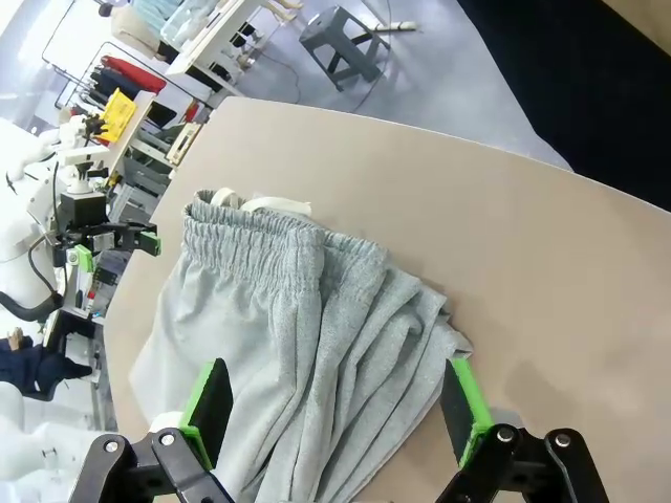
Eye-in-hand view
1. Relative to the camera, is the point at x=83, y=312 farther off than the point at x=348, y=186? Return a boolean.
true
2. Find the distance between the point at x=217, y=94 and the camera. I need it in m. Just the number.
3.89
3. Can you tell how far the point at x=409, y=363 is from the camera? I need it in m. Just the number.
0.23
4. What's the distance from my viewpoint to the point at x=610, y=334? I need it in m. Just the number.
0.16
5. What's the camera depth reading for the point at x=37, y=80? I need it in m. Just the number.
3.12
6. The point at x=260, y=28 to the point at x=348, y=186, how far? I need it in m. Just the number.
4.30
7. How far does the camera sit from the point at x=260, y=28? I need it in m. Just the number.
3.69
